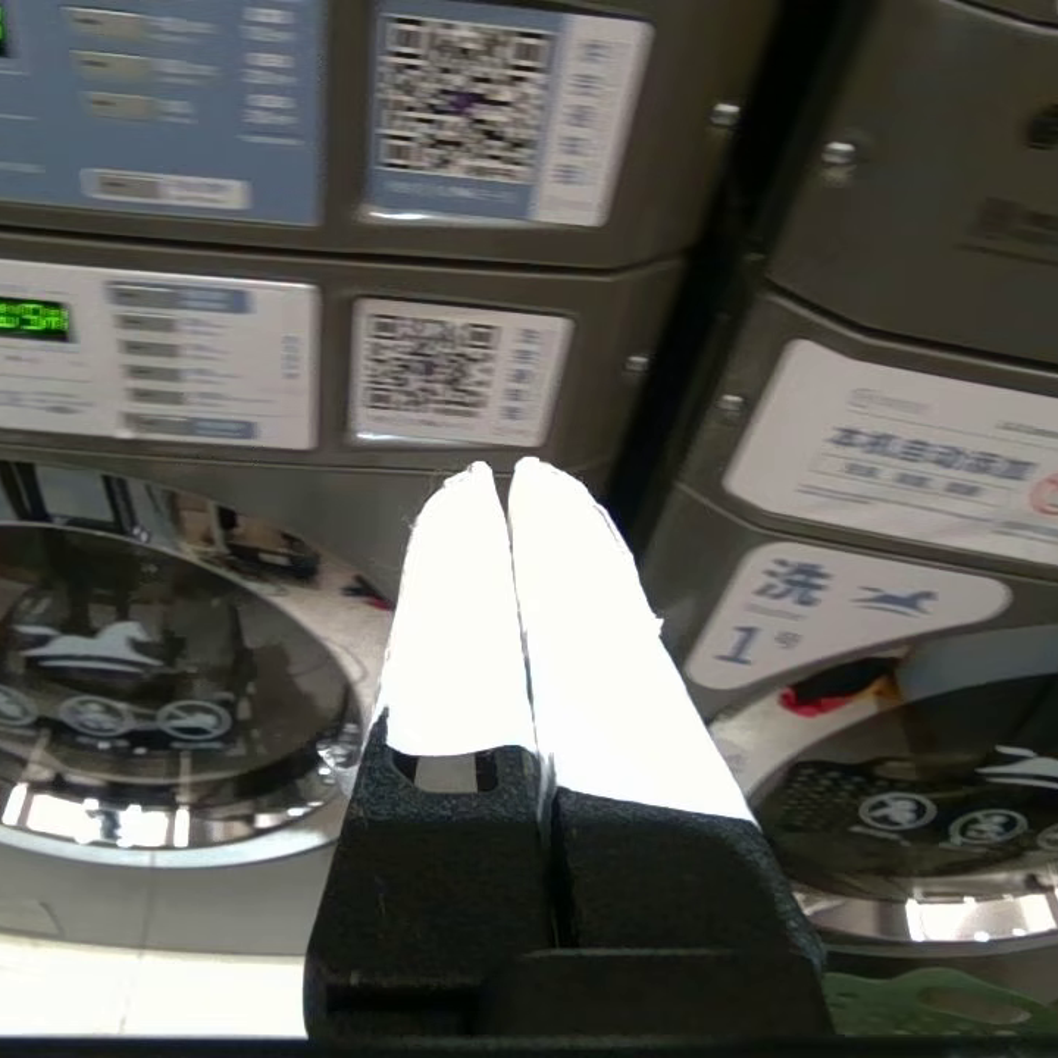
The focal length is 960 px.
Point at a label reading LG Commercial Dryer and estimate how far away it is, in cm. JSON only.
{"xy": [895, 453], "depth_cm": 47.2}
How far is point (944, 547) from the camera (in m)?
0.514
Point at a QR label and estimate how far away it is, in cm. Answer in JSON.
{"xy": [463, 90], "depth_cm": 36.8}
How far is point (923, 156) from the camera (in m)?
0.370
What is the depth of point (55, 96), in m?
0.365
